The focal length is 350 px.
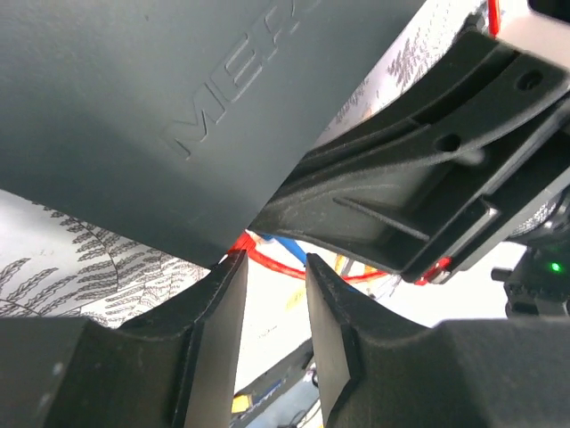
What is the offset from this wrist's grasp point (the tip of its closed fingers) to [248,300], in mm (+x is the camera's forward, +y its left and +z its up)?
(78, 18, -36)

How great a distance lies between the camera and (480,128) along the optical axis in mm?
124

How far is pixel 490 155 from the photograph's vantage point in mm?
133

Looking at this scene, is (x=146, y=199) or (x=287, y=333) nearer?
(x=146, y=199)

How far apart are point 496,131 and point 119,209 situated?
124mm

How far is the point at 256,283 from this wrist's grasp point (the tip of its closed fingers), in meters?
0.076

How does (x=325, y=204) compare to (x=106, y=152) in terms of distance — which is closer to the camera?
(x=106, y=152)

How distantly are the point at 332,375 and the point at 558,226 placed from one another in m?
0.172

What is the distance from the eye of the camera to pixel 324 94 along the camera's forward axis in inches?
4.45

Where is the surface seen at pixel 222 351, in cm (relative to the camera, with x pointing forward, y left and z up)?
(8.0, 1.3, -3.1)

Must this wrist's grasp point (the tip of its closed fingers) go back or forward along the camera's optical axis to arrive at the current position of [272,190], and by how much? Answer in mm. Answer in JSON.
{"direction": "back", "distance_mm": 24}

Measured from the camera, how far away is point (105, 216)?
84 millimetres

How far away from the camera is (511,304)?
22.1cm

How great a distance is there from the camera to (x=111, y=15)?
0.199 feet

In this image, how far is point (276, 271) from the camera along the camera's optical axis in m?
0.234

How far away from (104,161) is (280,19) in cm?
5.4

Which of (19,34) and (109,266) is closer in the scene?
(19,34)

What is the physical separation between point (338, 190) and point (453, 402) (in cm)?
11.0

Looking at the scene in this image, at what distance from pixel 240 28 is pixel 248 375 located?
308mm

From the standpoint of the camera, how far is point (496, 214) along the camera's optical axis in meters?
0.141

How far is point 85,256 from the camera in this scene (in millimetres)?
111

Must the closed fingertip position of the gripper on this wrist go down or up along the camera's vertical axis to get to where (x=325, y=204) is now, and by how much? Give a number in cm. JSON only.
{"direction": "up", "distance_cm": 2.3}

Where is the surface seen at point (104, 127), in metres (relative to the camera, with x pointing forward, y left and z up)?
(0.071, 0.035, 0.018)

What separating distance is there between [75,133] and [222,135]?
3.6cm

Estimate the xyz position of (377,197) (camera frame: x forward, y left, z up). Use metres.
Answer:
(0.146, -0.041, 0.008)

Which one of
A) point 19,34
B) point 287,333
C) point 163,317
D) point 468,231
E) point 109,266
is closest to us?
point 19,34

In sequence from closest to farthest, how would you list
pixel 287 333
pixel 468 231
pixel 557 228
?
pixel 468 231, pixel 557 228, pixel 287 333
